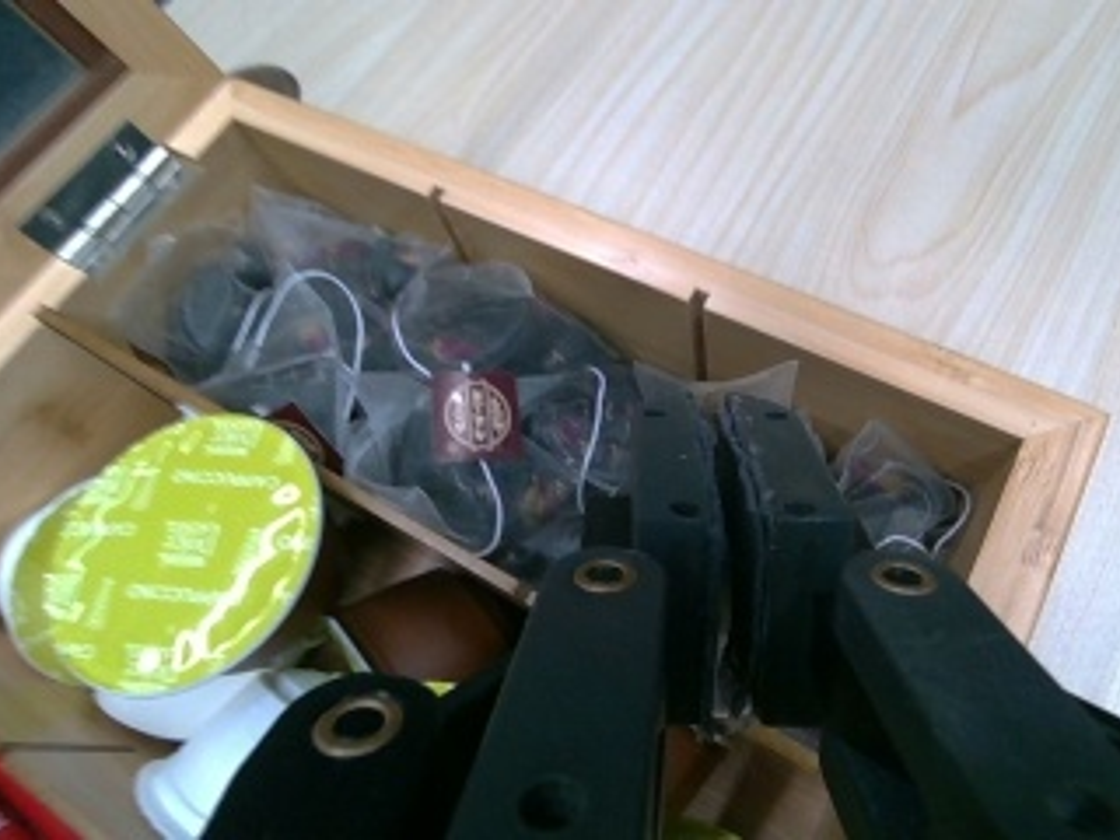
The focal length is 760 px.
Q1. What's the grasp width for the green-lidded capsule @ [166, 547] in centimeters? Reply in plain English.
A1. Roughly 5.8 cm.

